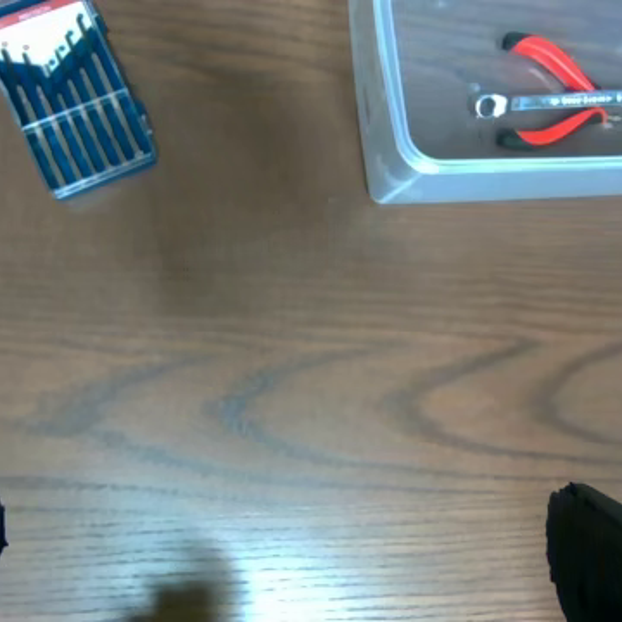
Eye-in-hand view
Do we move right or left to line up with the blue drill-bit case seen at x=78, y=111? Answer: left
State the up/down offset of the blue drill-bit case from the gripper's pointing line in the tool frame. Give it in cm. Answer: up by 3.1
